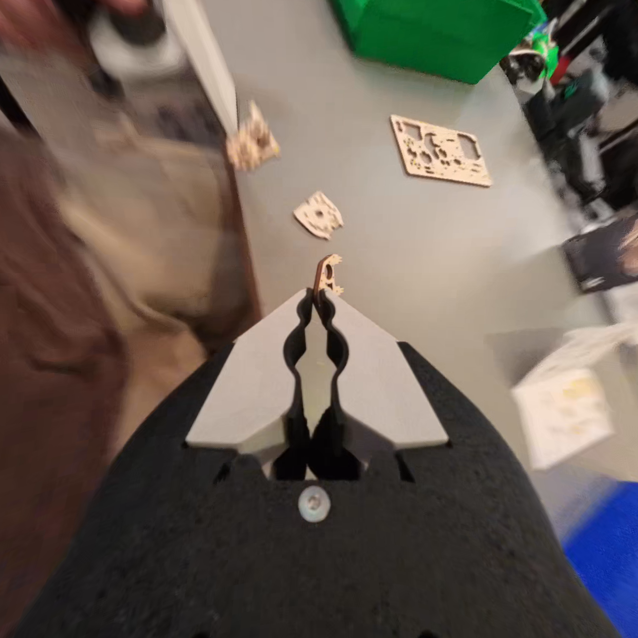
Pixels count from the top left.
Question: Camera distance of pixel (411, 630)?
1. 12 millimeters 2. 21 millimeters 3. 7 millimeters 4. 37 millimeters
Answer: 4. 37 millimeters

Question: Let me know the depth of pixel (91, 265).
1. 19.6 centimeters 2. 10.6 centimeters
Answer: 1. 19.6 centimeters

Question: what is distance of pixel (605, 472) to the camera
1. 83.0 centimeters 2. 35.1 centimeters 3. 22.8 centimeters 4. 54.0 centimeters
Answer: 2. 35.1 centimeters

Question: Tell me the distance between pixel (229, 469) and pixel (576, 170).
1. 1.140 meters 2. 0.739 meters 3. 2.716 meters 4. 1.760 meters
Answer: 2. 0.739 meters

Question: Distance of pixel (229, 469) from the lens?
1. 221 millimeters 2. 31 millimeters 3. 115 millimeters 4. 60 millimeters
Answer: 4. 60 millimeters

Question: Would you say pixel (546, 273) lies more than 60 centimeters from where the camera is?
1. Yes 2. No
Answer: 2. No

